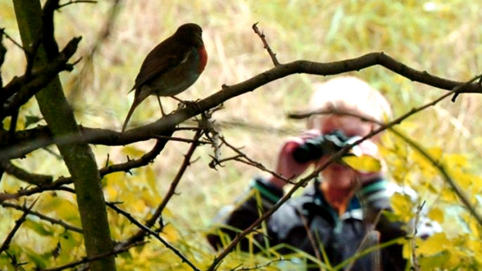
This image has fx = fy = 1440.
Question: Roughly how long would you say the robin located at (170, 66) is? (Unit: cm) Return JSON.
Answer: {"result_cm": 15}

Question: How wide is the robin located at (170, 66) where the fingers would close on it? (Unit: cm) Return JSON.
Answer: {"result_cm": 6}

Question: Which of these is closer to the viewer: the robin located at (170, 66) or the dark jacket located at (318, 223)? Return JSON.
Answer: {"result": "robin"}

